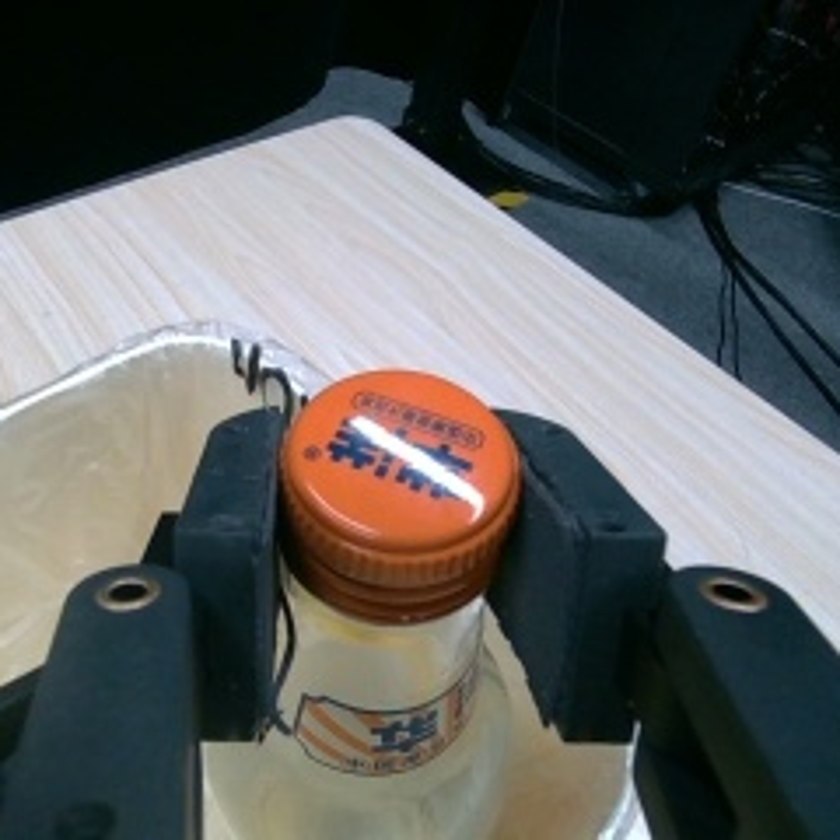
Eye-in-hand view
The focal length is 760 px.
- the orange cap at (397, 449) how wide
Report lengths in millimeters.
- around 26 millimeters
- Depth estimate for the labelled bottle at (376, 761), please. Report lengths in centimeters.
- around 10.1 centimeters
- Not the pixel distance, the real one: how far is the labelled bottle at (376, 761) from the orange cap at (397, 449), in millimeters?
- around 44 millimeters
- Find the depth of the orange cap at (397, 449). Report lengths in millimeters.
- around 88 millimeters
